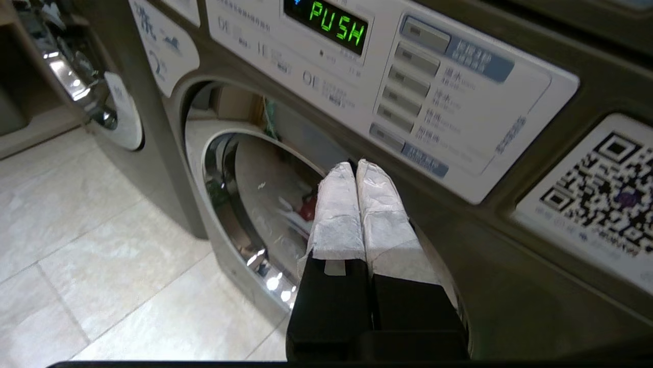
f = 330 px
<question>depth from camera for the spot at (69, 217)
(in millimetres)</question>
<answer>~1148 millimetres</answer>
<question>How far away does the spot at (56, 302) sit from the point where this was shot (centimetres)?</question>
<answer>~98.0 centimetres</answer>
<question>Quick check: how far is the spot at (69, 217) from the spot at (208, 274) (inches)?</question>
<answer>~21.5 inches</answer>
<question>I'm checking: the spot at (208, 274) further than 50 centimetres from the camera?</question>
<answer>Yes</answer>
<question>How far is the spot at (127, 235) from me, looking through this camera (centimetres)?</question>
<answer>~113.1 centimetres</answer>
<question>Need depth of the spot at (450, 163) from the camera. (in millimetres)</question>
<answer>~224 millimetres</answer>
